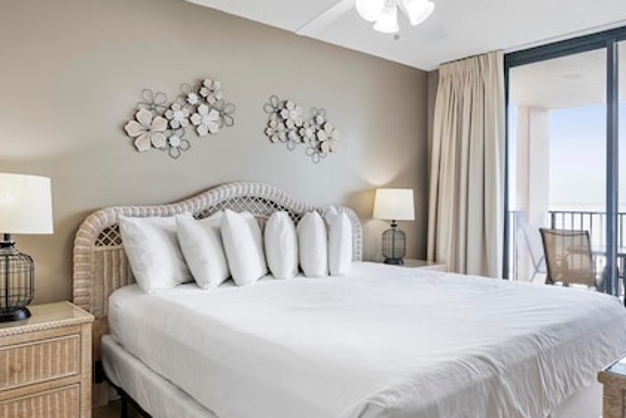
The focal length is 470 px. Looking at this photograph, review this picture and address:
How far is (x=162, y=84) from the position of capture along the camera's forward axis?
3.22 metres

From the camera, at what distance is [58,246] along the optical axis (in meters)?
2.84

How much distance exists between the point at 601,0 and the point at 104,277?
3.69m

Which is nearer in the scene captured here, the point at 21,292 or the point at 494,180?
the point at 21,292

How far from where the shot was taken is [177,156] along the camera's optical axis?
130 inches

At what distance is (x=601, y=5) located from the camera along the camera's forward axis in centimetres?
312

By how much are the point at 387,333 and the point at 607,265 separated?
9.64 feet

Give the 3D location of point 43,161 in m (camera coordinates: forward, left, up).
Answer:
(2.81, 1.56, 0.28)

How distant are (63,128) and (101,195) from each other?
449mm

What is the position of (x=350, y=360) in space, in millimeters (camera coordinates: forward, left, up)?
(1444, -118, -471)

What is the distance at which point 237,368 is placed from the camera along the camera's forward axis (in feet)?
5.53

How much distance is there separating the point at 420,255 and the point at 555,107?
198cm

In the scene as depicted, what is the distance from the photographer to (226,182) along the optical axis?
11.6 feet

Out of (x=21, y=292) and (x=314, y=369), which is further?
(x=21, y=292)

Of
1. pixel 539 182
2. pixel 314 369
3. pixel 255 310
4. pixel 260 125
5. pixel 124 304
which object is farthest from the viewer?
pixel 539 182

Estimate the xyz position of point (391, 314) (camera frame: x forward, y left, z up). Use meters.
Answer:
(2.06, -0.35, -0.47)

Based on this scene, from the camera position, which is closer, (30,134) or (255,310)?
(255,310)

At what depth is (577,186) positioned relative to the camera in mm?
4122

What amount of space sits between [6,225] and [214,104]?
1618mm

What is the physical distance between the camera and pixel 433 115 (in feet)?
16.2

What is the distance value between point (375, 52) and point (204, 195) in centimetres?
220

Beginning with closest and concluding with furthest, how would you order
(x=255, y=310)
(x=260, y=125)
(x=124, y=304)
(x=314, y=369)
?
(x=314, y=369), (x=255, y=310), (x=124, y=304), (x=260, y=125)

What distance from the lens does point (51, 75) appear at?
283 centimetres
